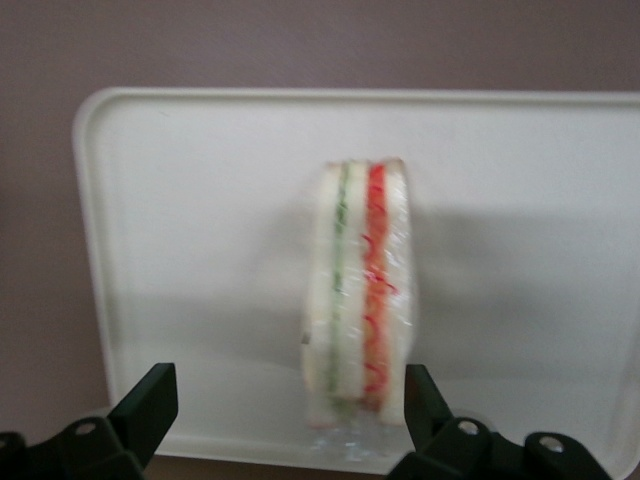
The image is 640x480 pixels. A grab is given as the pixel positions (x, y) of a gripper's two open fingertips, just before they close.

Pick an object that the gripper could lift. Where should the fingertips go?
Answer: [[290, 292], [429, 297]]

